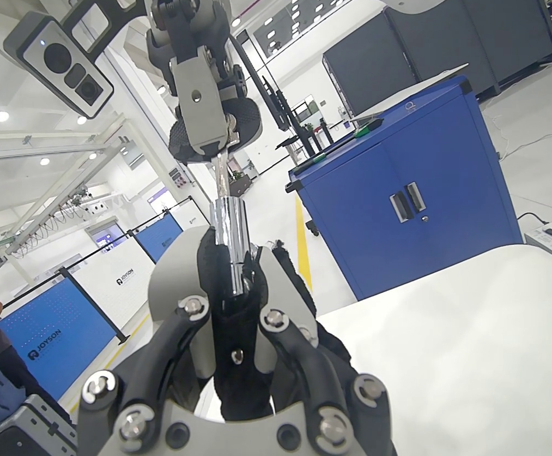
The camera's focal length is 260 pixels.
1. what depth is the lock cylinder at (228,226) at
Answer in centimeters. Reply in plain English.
The range from the camera to the lock cylinder at (228,226) is 12.7 centimeters.
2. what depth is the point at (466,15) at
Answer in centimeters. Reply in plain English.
The range from the camera to the point at (466,15) is 354.0 centimeters.
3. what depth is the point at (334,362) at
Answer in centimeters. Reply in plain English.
The range from the camera to the point at (334,362) is 8.3 centimeters.
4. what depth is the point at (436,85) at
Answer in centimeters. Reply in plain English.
The range from the camera to the point at (436,85) is 109.7 centimeters.
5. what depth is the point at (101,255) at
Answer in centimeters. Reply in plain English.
The range from the camera to the point at (101,255) is 327.4 centimeters.
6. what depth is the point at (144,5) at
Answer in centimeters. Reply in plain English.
The range from the camera to the point at (144,5) is 19.1 centimeters.
